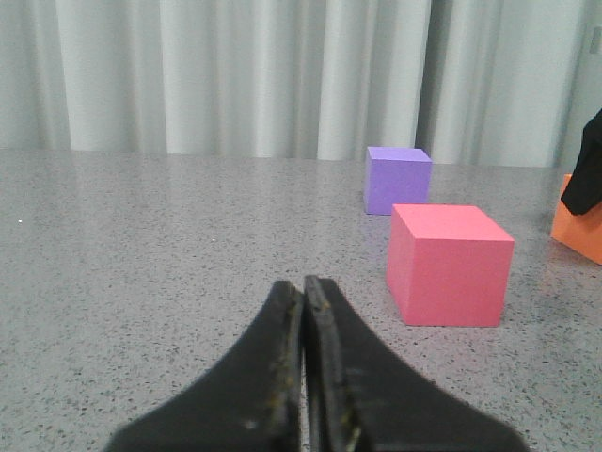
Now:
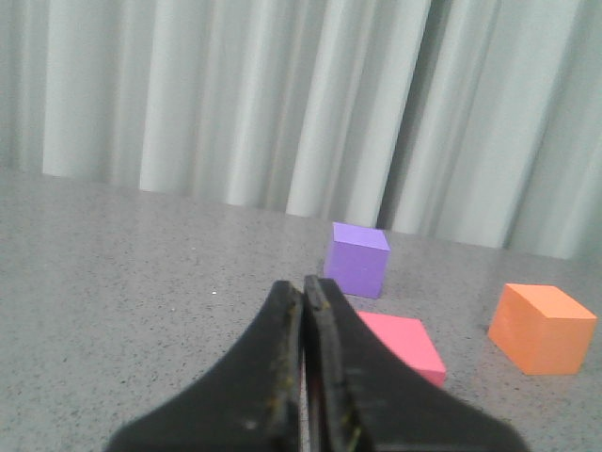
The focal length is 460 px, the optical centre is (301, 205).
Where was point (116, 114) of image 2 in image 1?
[134, 82]
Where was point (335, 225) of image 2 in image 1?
[370, 149]
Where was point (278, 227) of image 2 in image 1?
[312, 170]
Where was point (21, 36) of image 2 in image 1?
[31, 15]
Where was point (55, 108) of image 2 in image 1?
[74, 82]
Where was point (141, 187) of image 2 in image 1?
[169, 151]
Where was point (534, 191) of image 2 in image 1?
[580, 102]
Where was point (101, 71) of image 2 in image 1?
[113, 38]
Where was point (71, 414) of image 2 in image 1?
[121, 329]
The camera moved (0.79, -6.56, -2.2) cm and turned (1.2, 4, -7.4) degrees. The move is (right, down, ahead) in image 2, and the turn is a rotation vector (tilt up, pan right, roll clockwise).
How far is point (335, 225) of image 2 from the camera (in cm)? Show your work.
In image 1: (370, 149)
Lens distortion: small
Without the rotation = (370, 149) rotated by (-1.2, -4, 7.4) degrees = (343, 166)
Parallax in y = 166 - 225 = -59 px
Pixels from centre = 166 - 205 = -39 px
Depth = (focal length * move down - pixels from centre * move ahead) / parallax = (460 * (-6.56) - (-39) * (-2.2)) / (-59) = (-3017.6 - 85.8) / (-59) = -3103.4 / (-59) = 52.6 cm
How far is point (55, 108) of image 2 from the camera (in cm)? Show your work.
In image 1: (74, 82)
Lens distortion: small
Without the rotation = (74, 82) rotated by (-1.2, -4, 7.4) degrees = (52, 57)
Parallax in y = 57 - 108 = -51 px
Pixels from centre = 57 - 205 = -148 px
Depth = (focal length * move down - pixels from centre * move ahead) / parallax = (460 * (-6.56) - (-148) * (-2.2)) / (-51) = (-3017.6 - 325.6) / (-51) = -3343.2 / (-51) = 65.6 cm
